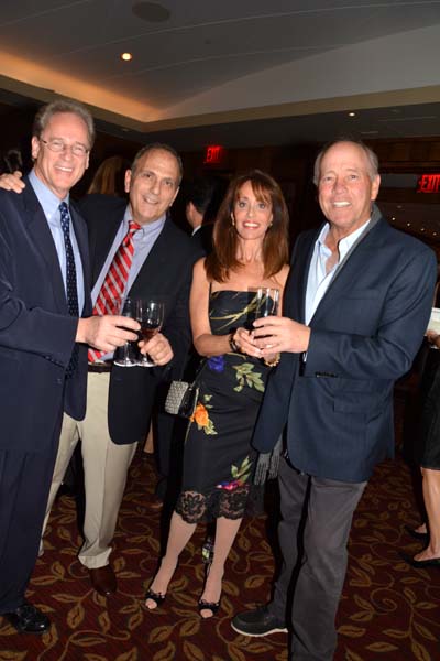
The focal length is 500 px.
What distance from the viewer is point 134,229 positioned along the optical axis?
2.31m

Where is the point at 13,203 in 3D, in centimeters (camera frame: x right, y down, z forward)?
(-72, -44, 175)

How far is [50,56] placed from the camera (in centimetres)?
728

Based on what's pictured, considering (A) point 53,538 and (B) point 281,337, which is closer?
(B) point 281,337

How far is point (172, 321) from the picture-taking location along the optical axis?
245 centimetres

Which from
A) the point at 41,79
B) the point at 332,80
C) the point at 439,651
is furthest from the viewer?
the point at 41,79

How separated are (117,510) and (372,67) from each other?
233 inches

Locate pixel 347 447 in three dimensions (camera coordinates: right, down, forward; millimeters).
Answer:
(454, 418, 1796)

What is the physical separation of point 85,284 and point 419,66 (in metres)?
5.39

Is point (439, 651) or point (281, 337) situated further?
point (439, 651)

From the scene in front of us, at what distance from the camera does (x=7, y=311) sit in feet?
5.32

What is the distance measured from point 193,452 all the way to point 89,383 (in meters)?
0.56

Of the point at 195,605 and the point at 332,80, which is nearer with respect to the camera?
the point at 195,605

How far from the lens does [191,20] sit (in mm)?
5625

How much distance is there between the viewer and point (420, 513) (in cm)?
382

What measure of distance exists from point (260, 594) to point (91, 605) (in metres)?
0.85

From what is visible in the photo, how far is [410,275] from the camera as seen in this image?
169 centimetres

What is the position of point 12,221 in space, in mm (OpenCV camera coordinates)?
(-713, -372, 1729)

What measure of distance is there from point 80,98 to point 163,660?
857 cm

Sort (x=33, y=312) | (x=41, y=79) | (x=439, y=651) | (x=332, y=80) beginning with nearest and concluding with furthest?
1. (x=33, y=312)
2. (x=439, y=651)
3. (x=332, y=80)
4. (x=41, y=79)

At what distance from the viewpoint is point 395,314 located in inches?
66.8

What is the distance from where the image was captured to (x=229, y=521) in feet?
7.50

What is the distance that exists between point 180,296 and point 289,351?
808 mm
